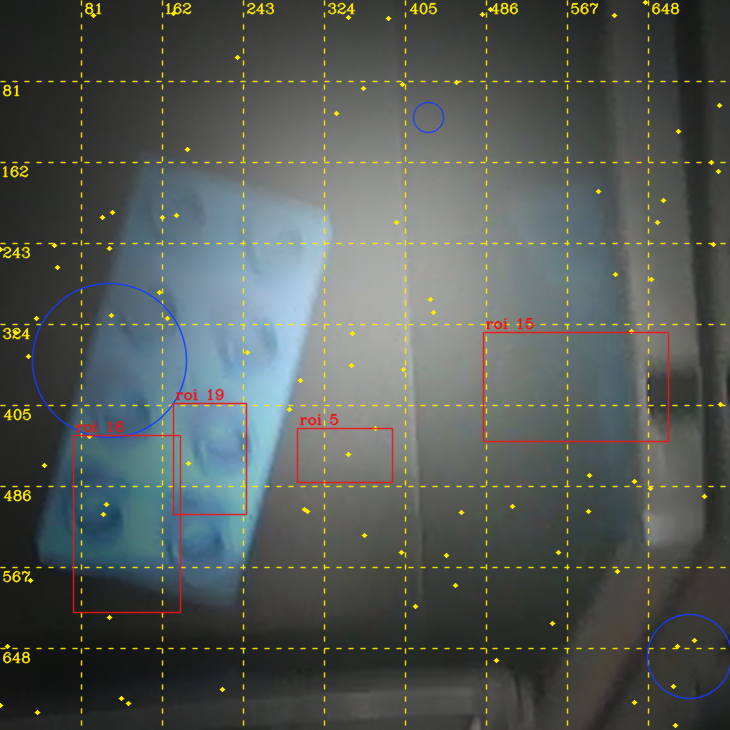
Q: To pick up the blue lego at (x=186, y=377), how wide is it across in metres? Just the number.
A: 0.032
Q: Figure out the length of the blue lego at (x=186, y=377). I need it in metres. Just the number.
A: 0.065
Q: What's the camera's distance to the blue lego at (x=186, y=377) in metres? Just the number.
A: 0.187
